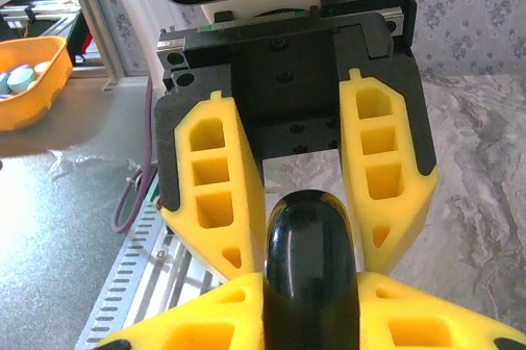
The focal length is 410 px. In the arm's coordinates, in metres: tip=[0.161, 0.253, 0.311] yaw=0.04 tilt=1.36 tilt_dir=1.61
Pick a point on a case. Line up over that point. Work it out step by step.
Case: at (308, 246)
Going straight down, the gripper lands at: (312, 296)
Offset right in the image ≈ -0.001 m
Offset up in the image ≈ 0.001 m
Image right, in the arm's axes = (cos(yaw), sin(yaw)) = (cos(0.04), sin(0.04)) = (0.999, 0.040)
Image up, in the arm's axes = (-sin(yaw), cos(yaw)) = (-0.040, 0.999)
Move = offset right · image right + offset up · image up = -0.001 · (0.999, 0.040) + 0.001 · (-0.040, 0.999) = (-0.001, 0.001) m
New position = tip + move = (0.161, 0.253) + (-0.001, 0.001) = (0.160, 0.254) m
Length of the move = √((-0.001)² + 0.001²) = 0.001 m
Lined up before the move (within 0.02 m)? 0.001 < 0.02, so yes
